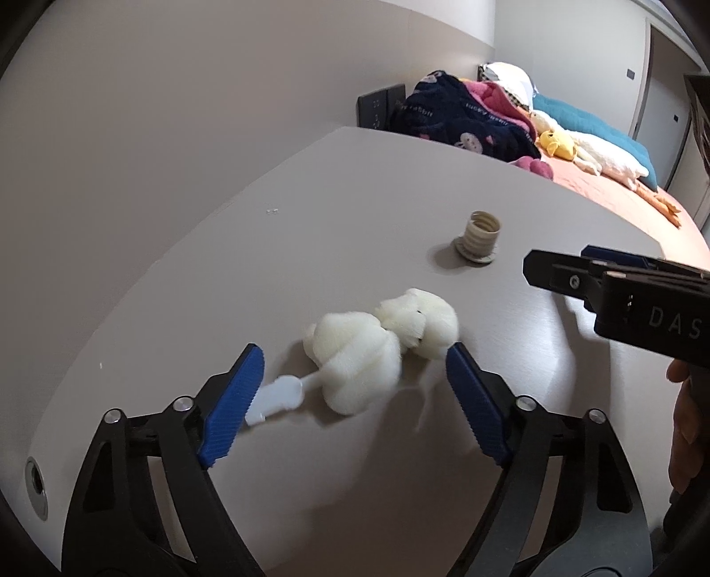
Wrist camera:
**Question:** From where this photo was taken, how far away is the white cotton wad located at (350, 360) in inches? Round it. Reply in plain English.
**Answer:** Looks like 4in.

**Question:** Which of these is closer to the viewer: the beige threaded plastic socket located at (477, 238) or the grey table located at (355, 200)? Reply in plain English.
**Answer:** The beige threaded plastic socket is in front.

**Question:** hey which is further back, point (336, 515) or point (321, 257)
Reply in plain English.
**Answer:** The farther one is point (321, 257).

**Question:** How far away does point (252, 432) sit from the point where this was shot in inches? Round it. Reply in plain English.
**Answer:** It's 4in away.

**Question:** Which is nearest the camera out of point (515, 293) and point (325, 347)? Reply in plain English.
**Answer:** That would be point (325, 347).

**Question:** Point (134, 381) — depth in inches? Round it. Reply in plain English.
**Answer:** I'd say 5in.

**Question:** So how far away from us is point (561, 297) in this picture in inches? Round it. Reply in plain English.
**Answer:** About 6in.

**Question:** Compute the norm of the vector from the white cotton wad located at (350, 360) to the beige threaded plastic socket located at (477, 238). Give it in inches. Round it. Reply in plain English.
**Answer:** Around 5in, point to point.

